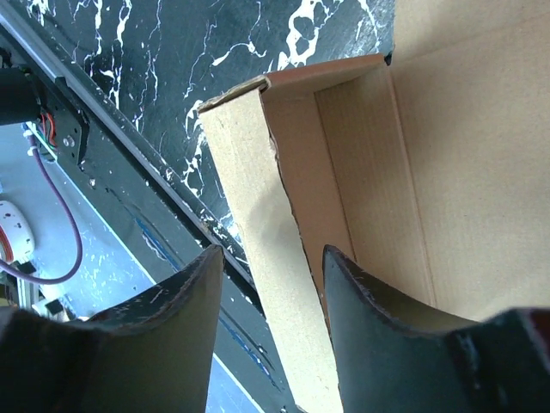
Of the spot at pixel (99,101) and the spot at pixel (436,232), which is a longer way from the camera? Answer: The spot at pixel (99,101) is more distant.
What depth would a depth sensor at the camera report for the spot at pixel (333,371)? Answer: 17.0 centimeters or so.
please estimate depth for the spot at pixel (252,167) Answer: I'd say 15.1 centimeters.
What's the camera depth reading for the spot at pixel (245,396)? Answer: Depth: 40.8 centimeters.
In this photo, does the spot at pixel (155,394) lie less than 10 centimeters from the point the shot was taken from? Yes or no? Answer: Yes
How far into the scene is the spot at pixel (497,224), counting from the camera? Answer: Depth: 18.6 centimeters.
